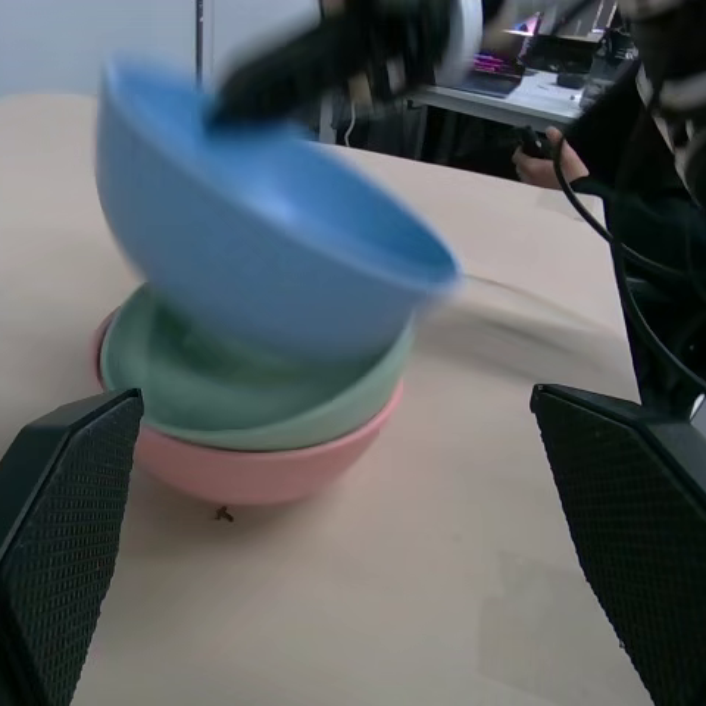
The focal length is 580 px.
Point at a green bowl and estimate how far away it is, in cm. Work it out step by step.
Position in the image: (215, 393)
Edge pixels: (100, 354), (389, 398)
Apparent size = √((389 − 100)² + (398 − 354)²) = 292 px
Physical size ≈ 11.5 cm
Distance from the camera = focal length × physical size / apparent size = 580 × 11.5 / 292 = 22.8 cm
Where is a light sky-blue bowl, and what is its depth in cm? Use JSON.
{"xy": [264, 239], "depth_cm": 17.2}
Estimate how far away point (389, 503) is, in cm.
27.0
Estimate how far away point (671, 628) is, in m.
0.07
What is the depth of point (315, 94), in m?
0.25
